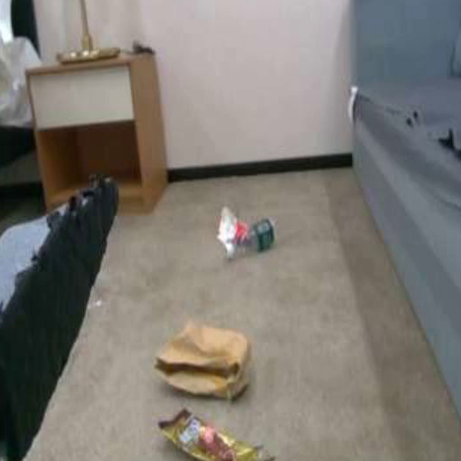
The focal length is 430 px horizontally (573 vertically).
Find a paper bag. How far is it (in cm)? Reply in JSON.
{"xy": [203, 360], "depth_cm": 80.7}
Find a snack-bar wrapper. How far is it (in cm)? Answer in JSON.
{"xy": [194, 435], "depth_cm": 71.6}
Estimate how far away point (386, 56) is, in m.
1.64
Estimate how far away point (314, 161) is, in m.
1.91
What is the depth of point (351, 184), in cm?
171.3
